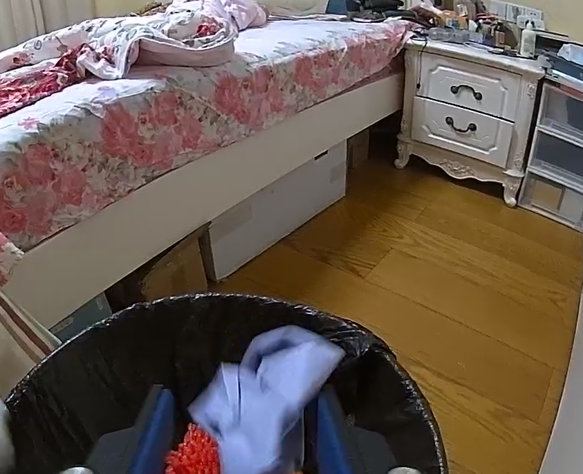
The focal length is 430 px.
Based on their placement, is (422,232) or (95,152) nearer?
(95,152)

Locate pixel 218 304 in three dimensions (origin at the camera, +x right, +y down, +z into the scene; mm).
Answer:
(-52, 48, 298)

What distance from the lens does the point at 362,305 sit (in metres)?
1.10

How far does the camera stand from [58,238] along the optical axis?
26.08 inches

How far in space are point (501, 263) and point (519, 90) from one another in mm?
623

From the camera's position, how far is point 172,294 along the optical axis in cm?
100.1

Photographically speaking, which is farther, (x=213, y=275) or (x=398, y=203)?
(x=398, y=203)

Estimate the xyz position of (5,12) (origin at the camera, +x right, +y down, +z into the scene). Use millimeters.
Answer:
(-1830, -1606, 2096)

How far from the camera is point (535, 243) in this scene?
52.42 inches

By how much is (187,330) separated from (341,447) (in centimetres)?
23.4

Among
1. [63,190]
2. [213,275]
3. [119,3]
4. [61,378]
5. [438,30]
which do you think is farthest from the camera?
[119,3]

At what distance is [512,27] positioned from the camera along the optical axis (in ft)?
4.91

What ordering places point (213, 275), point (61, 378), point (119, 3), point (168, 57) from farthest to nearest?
1. point (119, 3)
2. point (213, 275)
3. point (168, 57)
4. point (61, 378)

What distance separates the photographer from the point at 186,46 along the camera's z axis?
77.3 centimetres

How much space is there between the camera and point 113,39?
786 millimetres

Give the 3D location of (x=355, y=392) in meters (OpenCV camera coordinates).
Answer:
(0.043, 0.098, 0.259)

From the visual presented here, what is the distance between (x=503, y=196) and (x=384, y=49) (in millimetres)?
740

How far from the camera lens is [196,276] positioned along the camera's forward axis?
1.07 meters

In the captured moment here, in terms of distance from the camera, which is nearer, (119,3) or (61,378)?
(61,378)

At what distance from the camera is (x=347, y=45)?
1214mm

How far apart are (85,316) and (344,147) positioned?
39.29 inches

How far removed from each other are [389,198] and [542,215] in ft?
2.10
